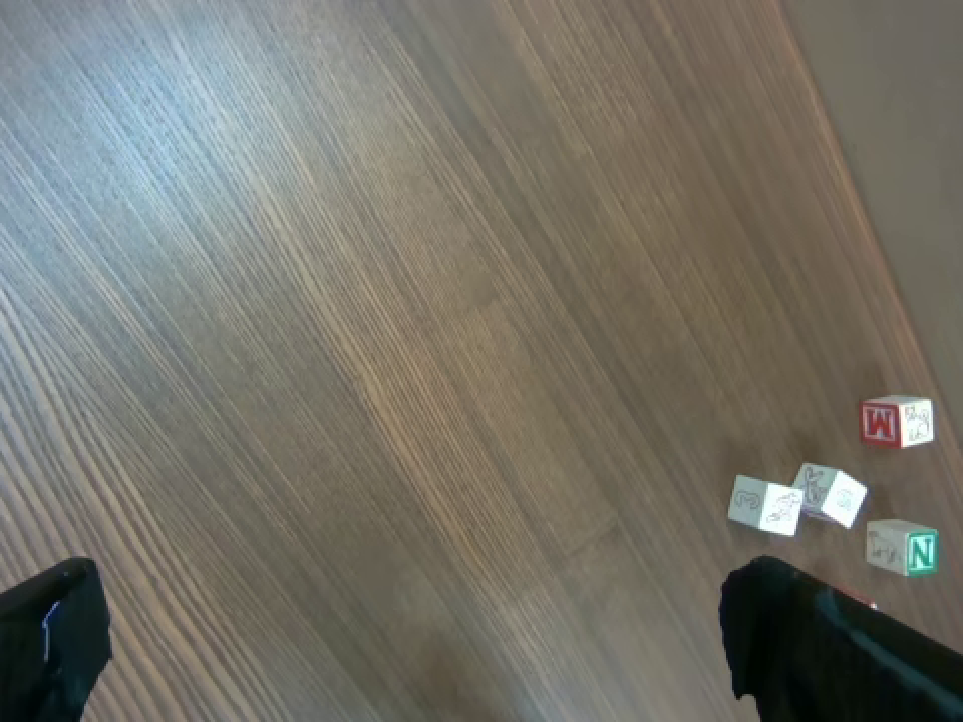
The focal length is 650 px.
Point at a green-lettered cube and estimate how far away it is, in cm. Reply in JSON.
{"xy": [903, 546], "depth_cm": 44.7}
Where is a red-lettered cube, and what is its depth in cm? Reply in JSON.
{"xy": [893, 424], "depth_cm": 44.4}
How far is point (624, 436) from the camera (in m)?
0.41
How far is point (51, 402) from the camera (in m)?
0.32
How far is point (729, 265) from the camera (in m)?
0.43
